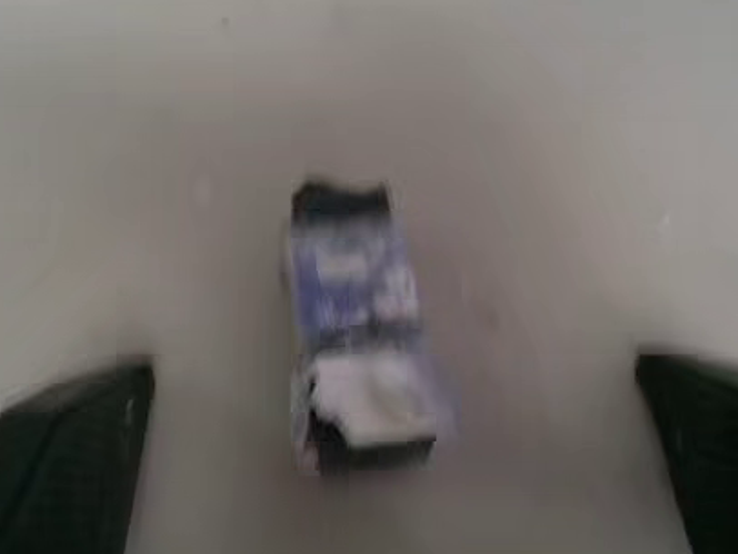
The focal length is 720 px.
Find the real distance, not the image one, between the spot at (x=359, y=438) and the spot at (x=371, y=260). Give it in m. Number only.
Answer:
0.024
Which is at less depth: the spot at (x=62, y=473) or the spot at (x=231, y=413)?
Answer:
spot at (x=62, y=473)
At what distance from the camera does the spot at (x=371, y=260) appear? Give it in m. Number only.
Answer:
0.093
